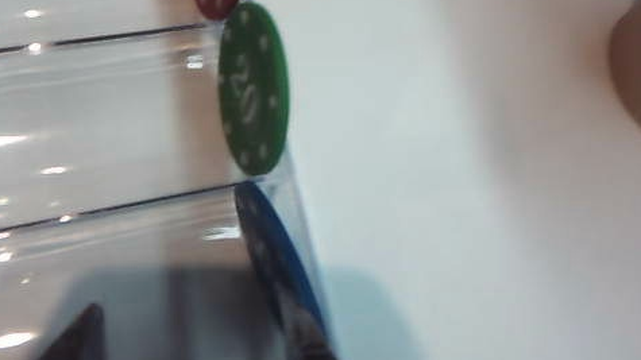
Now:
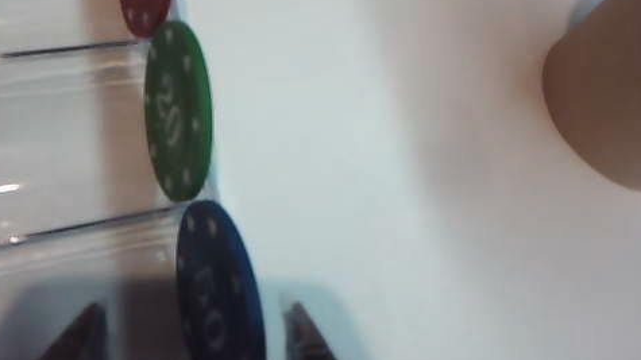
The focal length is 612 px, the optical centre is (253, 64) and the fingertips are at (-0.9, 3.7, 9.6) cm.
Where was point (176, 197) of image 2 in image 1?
[251, 171]
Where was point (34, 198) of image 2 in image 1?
[118, 173]
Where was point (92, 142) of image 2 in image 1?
[169, 120]
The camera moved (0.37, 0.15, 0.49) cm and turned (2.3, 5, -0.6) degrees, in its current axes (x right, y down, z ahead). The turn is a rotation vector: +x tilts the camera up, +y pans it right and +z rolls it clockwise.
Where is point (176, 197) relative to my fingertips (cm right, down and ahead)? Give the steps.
Same point in image 1: (251, 171)
Lens distortion: small
With the camera's turn undone = (251, 171) rotated by (-2.3, -5, 0.6) degrees = (196, 197)
Disparity in x = 196 - 176 = 20 px
Pixels from centre = 196 - 253 = -57 px
Depth = (focal length * move right - pixels from centre * move ahead) / disparity = (612 * 0.37 - (-57) * 0.49) / 20 = (226.44 - (-27.93)) / 20 = 254.37 / 20 = 12.7 cm
Right of the camera = (x - centre x) * depth / focal length = (176 - 253) * 12.7 / 612 = -1.6 cm
Down from the camera = (y - centre y) * depth / focal length = (197 - 64) * 12.7 / 612 = 2.8 cm
From the fingertips = (right, down, depth) - fingertips = (-1.6, 2.8, 12.7) - (-0.9, 3.7, 9.6) = (-0.7, -0.9, 3.1) cm
Would closing now pinch that exact spot? no
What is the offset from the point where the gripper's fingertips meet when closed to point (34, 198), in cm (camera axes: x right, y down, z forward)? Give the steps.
Same point in image 1: (118, 173)
Lens distortion: small
With the camera's turn undone = (118, 173) rotated by (-2.3, -5, 0.6) degrees = (58, 200)
Disparity in x = 58 - 34 = 24 px
Pixels from centre = 58 - 253 = -195 px
Depth = (focal length * move right - pixels from centre * move ahead) / disparity = (612 * 0.37 - (-195) * 0.49) / 24 = (226.44 - (-95.55)) / 24 = 321.99 / 24 = 13.4 cm
Right of the camera = (x - centre x) * depth / focal length = (34 - 253) * 13.4 / 612 = -4.8 cm
Down from the camera = (y - centre y) * depth / focal length = (198 - 64) * 13.4 / 612 = 2.9 cm
From the fingertips = (right, down, depth) - fingertips = (-4.8, 2.9, 13.4) - (-0.9, 3.7, 9.6) = (-3.9, -0.8, 3.8) cm
Would closing now pinch that exact spot? no
